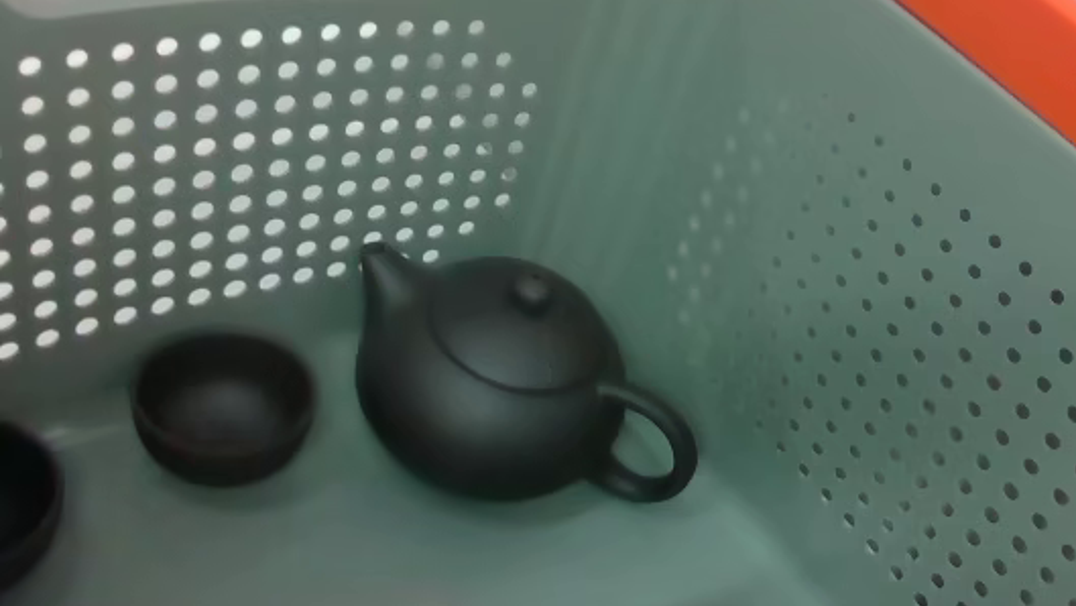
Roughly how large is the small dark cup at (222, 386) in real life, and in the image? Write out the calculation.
Physical size ≈ 4.6 cm
Edge pixels: (222, 332), (222, 487)
Size in pixels = 487 − 332 = 155 px
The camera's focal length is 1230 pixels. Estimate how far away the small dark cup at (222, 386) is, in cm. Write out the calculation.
Distance from the camera = focal length × physical size / size in pixels = 1230 × 4.6 / 155 = 36.5 cm
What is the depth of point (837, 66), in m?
0.327
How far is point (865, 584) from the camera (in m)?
0.369
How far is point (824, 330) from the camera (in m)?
0.358
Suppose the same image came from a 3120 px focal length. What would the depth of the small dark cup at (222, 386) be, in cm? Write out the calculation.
Distance from the camera = focal length × physical size / size in pixels = 3120 × 4.6 / 155 = 92.6 cm
